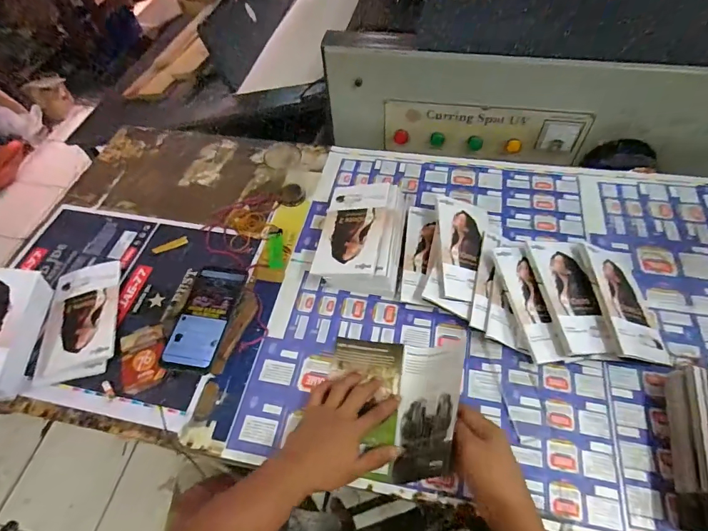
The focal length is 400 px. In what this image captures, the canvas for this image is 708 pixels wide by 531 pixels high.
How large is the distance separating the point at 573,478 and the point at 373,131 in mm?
680

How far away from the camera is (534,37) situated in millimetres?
926

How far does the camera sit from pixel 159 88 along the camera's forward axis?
3.859 ft

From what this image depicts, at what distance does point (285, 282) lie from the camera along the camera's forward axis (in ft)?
2.12

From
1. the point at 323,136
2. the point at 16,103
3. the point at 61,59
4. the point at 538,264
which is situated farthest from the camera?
the point at 61,59

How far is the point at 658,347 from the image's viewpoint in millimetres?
548

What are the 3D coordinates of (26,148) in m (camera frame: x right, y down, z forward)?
(-1.544, -0.554, 1.886)

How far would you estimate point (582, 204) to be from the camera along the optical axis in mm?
709

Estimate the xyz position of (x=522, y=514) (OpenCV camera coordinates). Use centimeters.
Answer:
(15.7, 23.2, 37.0)

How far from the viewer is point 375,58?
2.413ft

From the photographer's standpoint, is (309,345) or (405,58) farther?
(405,58)

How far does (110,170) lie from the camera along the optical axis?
797 millimetres

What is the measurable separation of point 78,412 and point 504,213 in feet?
2.38

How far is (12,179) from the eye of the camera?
1.86 metres

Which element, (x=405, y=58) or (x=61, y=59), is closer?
(x=405, y=58)

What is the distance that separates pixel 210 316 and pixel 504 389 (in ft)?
1.36

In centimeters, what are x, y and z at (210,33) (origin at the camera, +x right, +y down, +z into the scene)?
(-37.6, -60.9, 104.8)

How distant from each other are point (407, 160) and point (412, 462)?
550 millimetres

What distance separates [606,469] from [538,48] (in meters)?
0.89

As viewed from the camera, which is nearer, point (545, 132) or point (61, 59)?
point (545, 132)

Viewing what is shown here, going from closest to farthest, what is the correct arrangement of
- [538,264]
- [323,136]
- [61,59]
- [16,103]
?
[538,264] → [323,136] → [16,103] → [61,59]

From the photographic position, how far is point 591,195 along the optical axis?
0.72 m

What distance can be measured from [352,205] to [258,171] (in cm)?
24.5
